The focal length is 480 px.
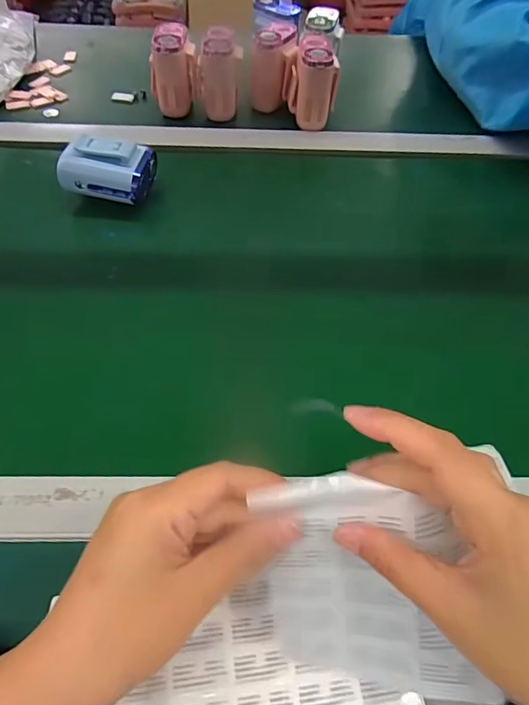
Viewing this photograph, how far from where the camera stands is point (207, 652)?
0.853ft

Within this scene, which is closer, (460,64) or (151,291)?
(151,291)

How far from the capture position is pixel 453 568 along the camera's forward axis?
0.601ft

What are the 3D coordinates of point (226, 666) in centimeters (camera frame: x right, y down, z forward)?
(-2.0, 16.8, 25.6)

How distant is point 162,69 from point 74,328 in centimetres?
32.9

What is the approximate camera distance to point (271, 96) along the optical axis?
61.2 centimetres

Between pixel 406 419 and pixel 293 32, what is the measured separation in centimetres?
58.9

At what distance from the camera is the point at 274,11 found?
624 mm

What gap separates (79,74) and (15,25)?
0.146 m

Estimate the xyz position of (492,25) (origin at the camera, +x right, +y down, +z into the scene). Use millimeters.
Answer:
(282, -404, 593)

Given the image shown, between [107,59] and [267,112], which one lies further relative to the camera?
[107,59]

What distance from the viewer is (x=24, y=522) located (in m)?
0.300

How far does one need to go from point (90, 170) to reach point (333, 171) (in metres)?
0.316

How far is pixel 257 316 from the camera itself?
0.609m

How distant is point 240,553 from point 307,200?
542 mm

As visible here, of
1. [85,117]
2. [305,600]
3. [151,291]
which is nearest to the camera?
[305,600]

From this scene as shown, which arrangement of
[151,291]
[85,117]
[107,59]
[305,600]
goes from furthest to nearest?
[107,59] > [85,117] > [151,291] > [305,600]

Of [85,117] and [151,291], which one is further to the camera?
[85,117]

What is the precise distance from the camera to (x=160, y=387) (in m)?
0.566

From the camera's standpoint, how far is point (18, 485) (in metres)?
0.319

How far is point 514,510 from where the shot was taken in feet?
0.548

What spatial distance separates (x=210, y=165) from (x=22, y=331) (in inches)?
12.75

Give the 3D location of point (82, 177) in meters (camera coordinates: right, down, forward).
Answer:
(-0.182, -0.174, 0.479)
